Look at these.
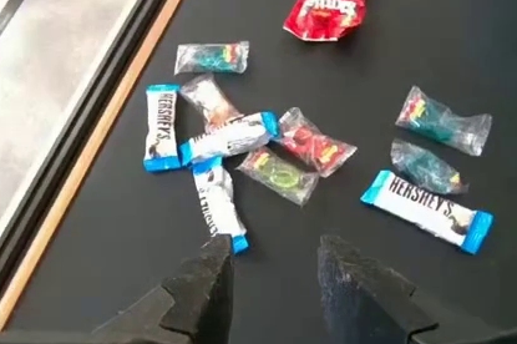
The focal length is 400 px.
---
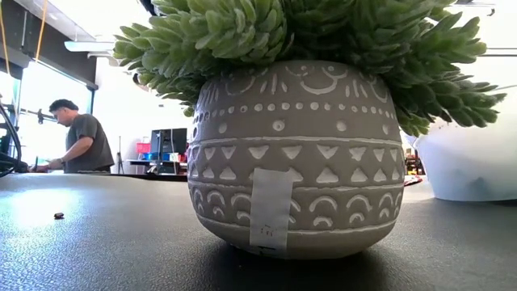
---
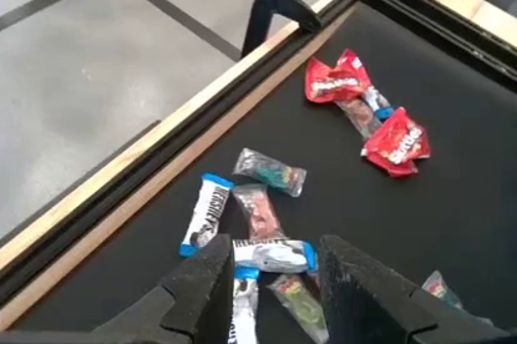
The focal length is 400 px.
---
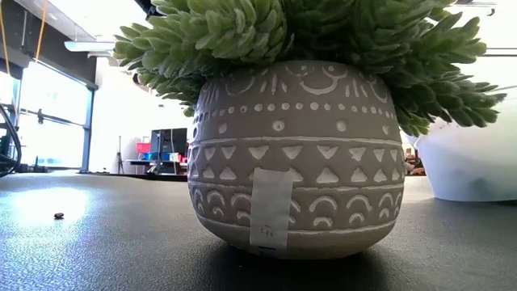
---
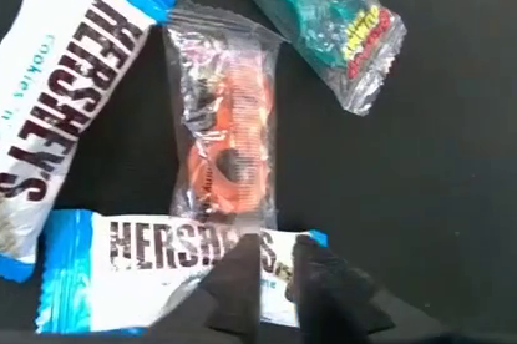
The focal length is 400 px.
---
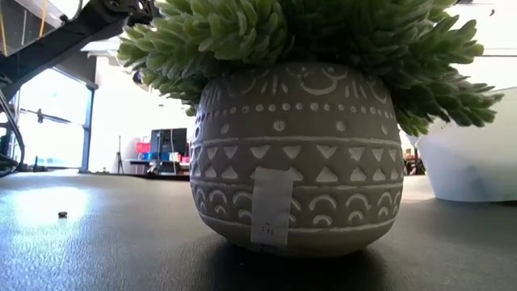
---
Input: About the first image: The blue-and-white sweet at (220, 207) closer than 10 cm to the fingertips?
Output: No.
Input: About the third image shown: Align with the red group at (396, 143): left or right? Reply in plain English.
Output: I'd say right.
